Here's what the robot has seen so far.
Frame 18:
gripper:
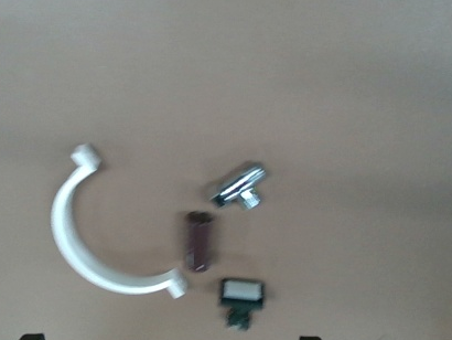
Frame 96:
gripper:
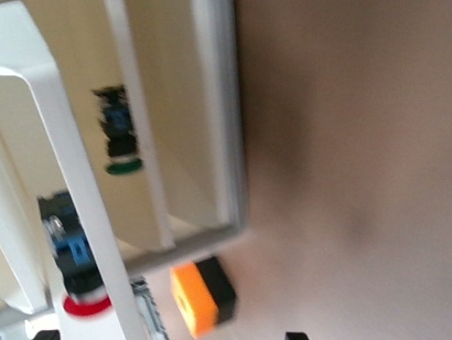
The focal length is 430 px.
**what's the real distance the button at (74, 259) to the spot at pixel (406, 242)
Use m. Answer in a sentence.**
They're about 0.212 m apart.

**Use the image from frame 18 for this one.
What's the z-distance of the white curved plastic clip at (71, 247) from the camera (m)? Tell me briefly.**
Roughly 0.467 m.

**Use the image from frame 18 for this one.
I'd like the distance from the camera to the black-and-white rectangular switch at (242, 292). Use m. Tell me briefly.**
Depth: 0.469 m.

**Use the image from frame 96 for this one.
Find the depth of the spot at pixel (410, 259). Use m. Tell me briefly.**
About 0.243 m.

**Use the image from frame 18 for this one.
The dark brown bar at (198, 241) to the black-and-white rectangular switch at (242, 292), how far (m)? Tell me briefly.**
0.079 m

